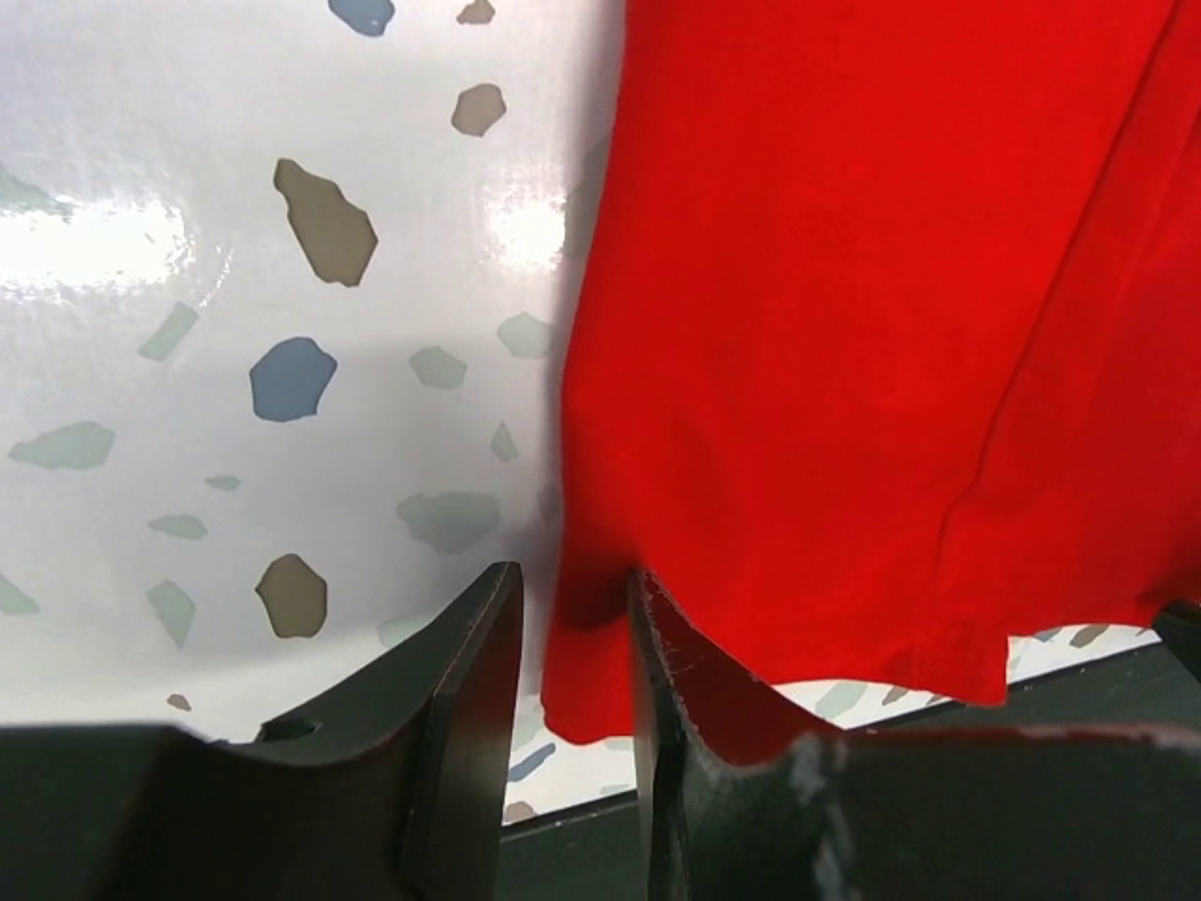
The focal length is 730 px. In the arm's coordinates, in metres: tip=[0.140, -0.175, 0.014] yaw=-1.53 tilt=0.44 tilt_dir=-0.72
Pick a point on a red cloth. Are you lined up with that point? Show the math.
Red cloth: at (864, 320)
Going straight down, the gripper lands at: (568, 569)
Gap right in the picture: about 0.065 m
Gap up in the picture: about 0.045 m
Picture right, in the arm's axes = (cos(yaw), sin(yaw)) = (cos(-1.53), sin(-1.53)) = (0.041, -0.999)
Picture up, in the arm's axes = (-sin(yaw), cos(yaw)) = (0.999, 0.041)
Move = gap right * picture right + gap up * picture up = 0.065 * (0.041, -0.999) + 0.045 * (0.999, 0.041) = (0.048, -0.063) m
Target = tip + move = (0.140, -0.175) + (0.048, -0.063) = (0.188, -0.238) m
Distance to move = sqrt(0.048^2 + (-0.063)^2) = 0.079 m
Lined up (within 0.02 m)? 0.079 >= 0.02, so no
